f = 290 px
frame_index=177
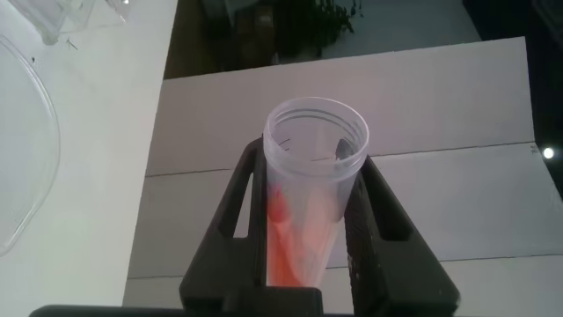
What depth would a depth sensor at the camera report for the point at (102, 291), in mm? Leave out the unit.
265
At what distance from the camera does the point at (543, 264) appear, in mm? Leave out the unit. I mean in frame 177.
900
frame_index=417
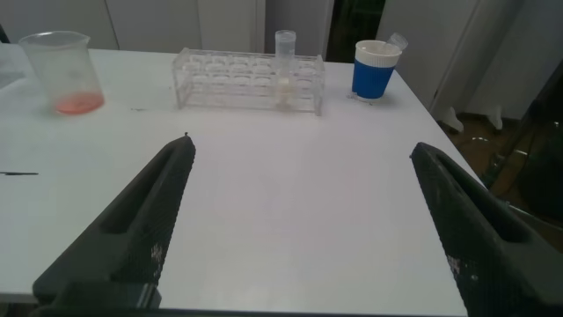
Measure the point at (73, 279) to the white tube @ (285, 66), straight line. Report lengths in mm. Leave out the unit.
440
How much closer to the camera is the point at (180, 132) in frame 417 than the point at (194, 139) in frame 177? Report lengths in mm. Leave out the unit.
740
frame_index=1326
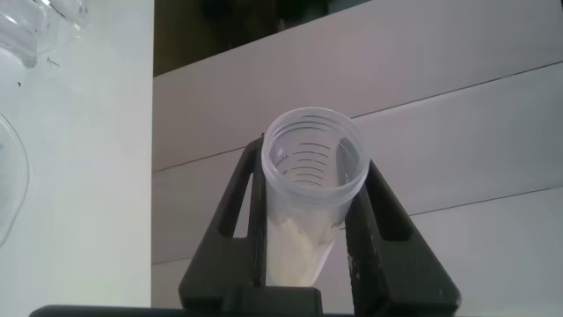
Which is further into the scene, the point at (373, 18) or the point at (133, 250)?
point at (373, 18)
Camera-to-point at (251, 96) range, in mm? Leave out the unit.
1166
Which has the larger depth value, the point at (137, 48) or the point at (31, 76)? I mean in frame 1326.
point at (137, 48)
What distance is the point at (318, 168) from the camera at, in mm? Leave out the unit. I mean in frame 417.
376
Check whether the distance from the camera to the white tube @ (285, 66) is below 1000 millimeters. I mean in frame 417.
yes
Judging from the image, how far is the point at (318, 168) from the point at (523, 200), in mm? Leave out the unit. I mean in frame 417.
1468
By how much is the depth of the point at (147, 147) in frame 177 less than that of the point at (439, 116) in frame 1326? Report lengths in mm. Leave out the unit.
647
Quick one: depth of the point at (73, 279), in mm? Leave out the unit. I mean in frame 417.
62
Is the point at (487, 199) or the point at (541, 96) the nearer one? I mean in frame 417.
point at (487, 199)
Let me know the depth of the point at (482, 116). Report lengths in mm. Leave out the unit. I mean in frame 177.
1078
